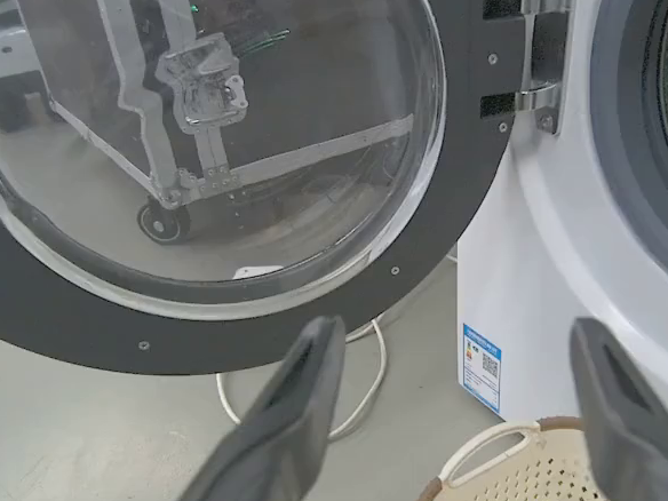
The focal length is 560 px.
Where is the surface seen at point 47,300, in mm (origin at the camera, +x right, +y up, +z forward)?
(-196, -36, 426)

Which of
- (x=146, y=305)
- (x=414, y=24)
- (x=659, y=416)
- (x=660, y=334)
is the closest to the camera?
(x=659, y=416)

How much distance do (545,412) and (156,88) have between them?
0.495 metres

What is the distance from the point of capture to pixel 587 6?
41.9 centimetres

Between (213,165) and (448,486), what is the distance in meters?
0.335

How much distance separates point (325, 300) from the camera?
1.580ft

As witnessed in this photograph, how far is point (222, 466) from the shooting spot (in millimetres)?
79

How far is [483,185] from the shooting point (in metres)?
0.481

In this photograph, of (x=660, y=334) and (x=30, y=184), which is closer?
(x=30, y=184)

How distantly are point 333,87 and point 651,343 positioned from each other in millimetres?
342

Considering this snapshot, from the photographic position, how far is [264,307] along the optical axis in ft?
1.318

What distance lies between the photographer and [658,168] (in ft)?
1.465

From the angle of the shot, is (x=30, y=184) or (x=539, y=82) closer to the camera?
(x=30, y=184)

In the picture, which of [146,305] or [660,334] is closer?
[146,305]

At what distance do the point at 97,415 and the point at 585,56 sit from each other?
78.3 cm

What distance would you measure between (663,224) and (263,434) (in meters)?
0.432

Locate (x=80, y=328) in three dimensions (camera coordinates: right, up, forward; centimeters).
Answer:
(-18.2, -5.8, 44.3)

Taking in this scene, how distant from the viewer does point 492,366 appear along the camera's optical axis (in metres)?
0.656

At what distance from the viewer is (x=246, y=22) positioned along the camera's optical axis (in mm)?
346

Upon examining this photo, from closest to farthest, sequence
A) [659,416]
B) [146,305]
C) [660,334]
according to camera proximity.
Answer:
[659,416]
[146,305]
[660,334]

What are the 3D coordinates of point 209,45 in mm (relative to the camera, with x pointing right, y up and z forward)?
(-69, 117, 349)

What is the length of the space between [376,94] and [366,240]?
100 millimetres

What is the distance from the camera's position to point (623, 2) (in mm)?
389
